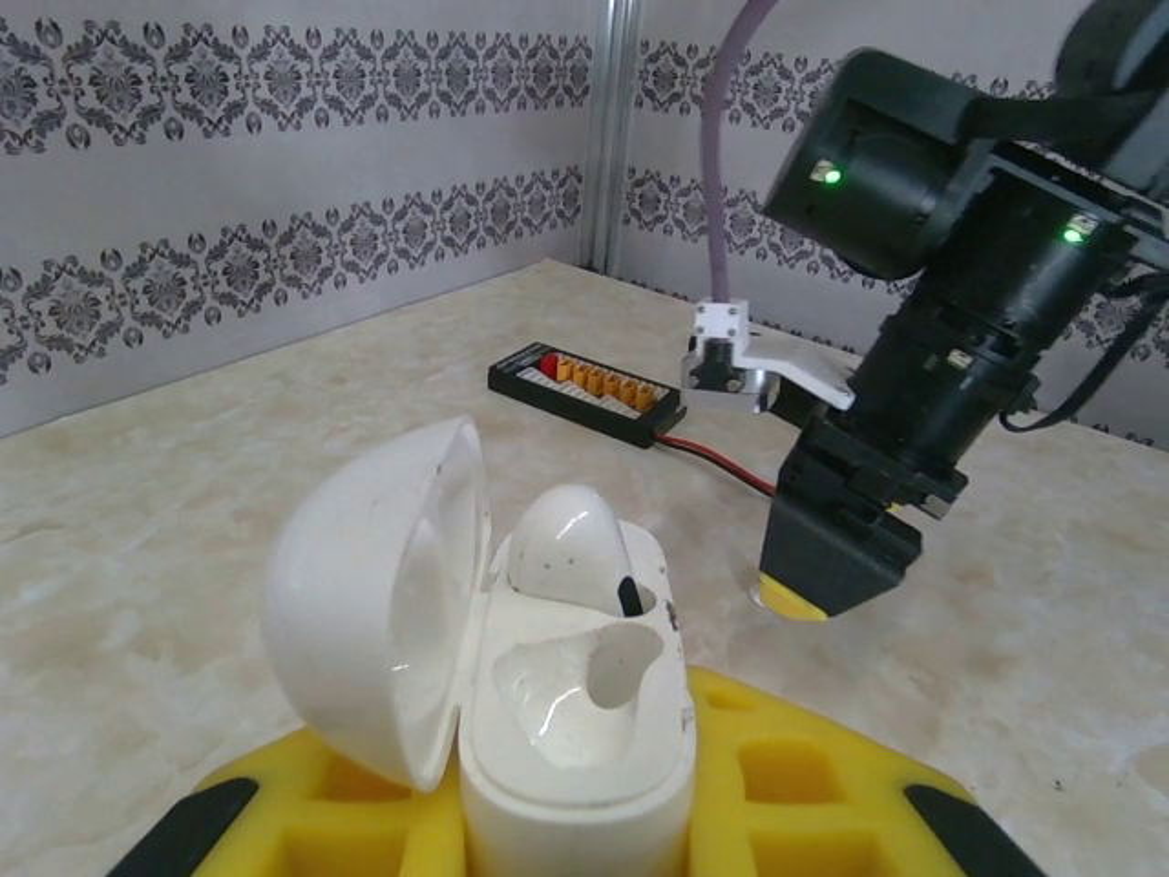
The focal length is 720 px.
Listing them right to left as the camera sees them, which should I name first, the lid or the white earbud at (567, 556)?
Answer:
the white earbud
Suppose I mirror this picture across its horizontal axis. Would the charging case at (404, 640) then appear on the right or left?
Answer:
left
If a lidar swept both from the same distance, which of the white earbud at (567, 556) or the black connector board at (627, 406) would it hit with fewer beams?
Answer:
the white earbud
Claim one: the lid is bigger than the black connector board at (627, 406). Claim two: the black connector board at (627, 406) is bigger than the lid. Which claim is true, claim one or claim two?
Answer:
claim two
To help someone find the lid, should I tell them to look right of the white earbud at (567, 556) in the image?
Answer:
no
